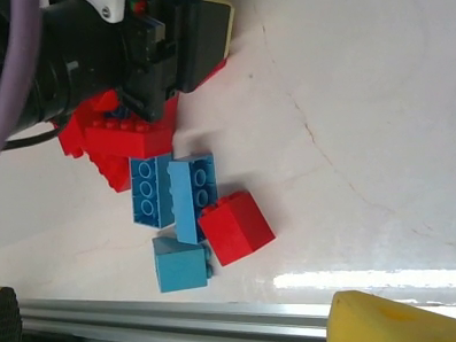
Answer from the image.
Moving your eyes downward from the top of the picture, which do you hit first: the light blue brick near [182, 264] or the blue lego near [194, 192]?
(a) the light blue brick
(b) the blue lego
b
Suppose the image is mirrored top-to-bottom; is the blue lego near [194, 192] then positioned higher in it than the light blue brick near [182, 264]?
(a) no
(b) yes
a
